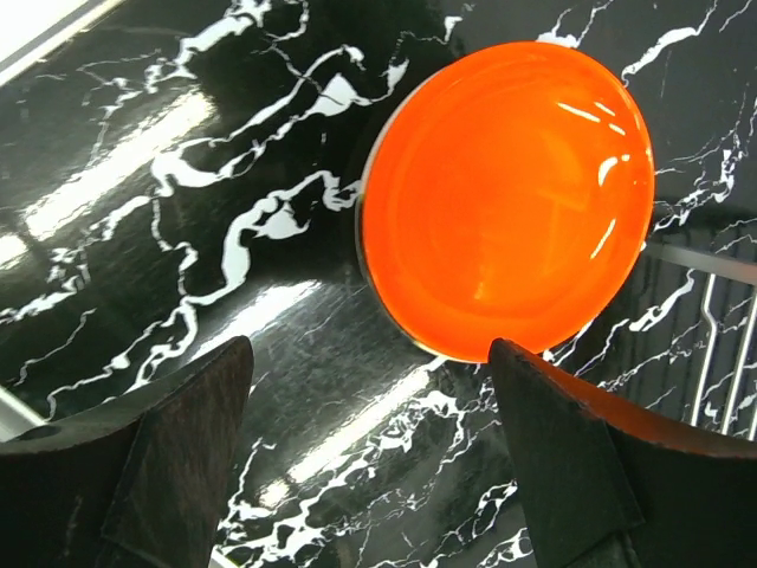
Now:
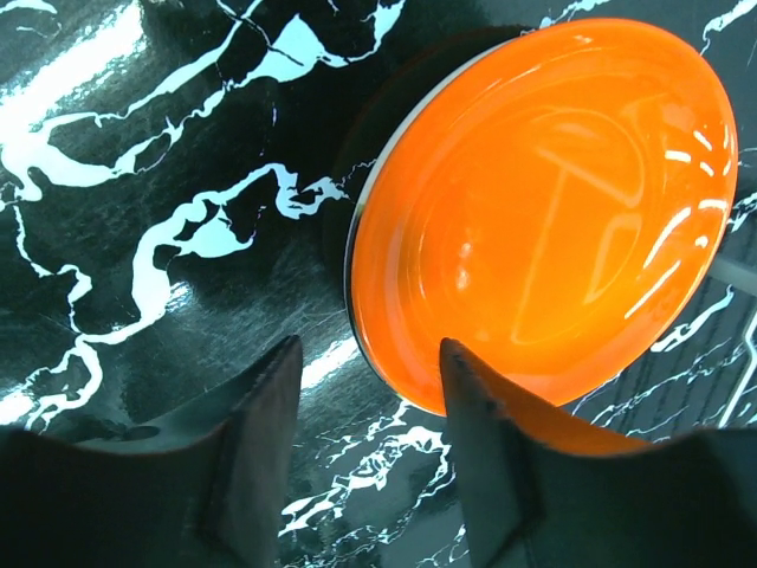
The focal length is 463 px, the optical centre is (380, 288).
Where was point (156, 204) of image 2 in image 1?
[243, 199]
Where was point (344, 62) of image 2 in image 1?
[369, 102]
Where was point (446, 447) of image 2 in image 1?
[461, 413]
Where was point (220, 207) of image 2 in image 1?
[285, 202]
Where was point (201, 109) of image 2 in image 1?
[276, 134]
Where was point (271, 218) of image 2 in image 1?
[320, 210]
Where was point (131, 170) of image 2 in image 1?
[229, 176]
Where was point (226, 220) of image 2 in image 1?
[289, 211]
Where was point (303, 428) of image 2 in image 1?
[342, 387]
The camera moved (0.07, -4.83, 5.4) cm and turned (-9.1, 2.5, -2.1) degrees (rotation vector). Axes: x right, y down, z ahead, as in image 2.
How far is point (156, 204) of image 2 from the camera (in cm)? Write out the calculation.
Same point in image 1: (243, 199)
Lens distortion: small
With the camera's turn undone = (243, 199) rotated by (9.1, -2.5, 2.1) degrees = (219, 112)
Parallax in y = 112 − 204 = -92 px
Pixels from centre = 112 − 288 = -176 px
Depth = (focal length × move down − pixels from centre × move ahead) ÷ parallax = (463 × (-4.83) − (-176) × 5.4) ÷ (-92) = (-2236.29 − (-950.4)) ÷ (-92) = -1285.89 ÷ (-92) = 14.0 cm
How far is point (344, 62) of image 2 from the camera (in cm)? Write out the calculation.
Same point in image 1: (369, 102)
Lens distortion: small
With the camera's turn undone = (369, 102) rotated by (9.1, -2.5, 2.1) degrees = (356, 9)
Parallax in y = 9 − 62 = -53 px
Pixels from centre = 9 − 288 = -279 px
Depth = (focal length × move down − pixels from centre × move ahead) ÷ parallax = (463 × (-4.83) − (-279) × 5.4) ÷ (-53) = (-2236.29 − (-1506.6)) ÷ (-53) = -729.69 ÷ (-53) = 13.8 cm
